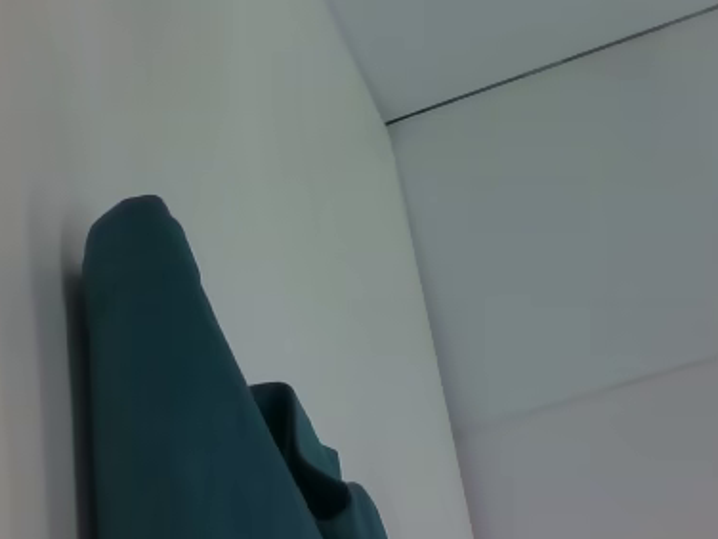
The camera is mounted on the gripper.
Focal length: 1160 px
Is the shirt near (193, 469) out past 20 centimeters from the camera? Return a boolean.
true
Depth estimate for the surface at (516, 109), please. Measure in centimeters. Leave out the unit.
119.6
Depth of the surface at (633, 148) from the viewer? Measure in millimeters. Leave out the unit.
1123
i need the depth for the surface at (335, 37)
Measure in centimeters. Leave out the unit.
108.6
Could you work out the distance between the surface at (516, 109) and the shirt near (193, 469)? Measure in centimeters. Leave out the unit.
92.7
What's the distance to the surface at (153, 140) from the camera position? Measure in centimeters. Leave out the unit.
48.6
